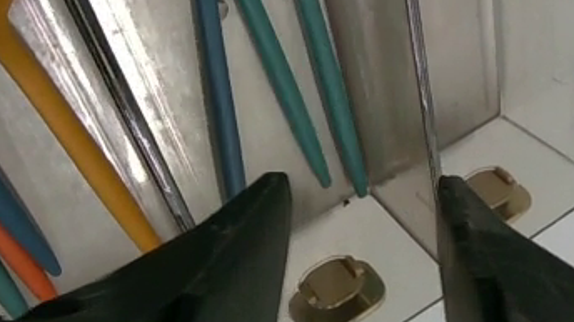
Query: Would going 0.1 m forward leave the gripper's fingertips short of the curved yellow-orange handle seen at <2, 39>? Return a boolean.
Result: false
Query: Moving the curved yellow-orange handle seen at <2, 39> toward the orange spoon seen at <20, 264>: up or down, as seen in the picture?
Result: down
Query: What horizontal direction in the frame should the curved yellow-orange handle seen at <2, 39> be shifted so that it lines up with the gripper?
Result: right
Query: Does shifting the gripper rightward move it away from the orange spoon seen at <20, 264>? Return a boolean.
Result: true
